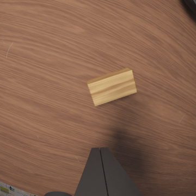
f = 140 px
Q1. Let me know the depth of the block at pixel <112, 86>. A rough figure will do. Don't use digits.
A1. twenty centimetres

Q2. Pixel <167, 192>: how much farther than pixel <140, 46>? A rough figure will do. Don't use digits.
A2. sixteen centimetres

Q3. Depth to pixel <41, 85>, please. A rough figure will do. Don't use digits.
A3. twenty-two centimetres

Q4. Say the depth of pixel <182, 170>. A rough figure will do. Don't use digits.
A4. thirty-four centimetres

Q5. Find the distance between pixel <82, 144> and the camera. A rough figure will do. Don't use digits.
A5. twenty-six centimetres

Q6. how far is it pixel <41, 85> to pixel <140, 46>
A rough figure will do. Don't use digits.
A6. seventeen centimetres

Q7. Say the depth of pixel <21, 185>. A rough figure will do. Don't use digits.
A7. twenty-nine centimetres

